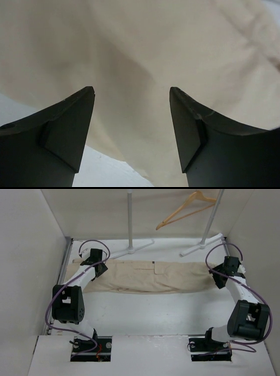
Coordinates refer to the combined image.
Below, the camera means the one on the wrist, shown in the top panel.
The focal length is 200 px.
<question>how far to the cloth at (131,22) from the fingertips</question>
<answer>9.0 centimetres</answer>
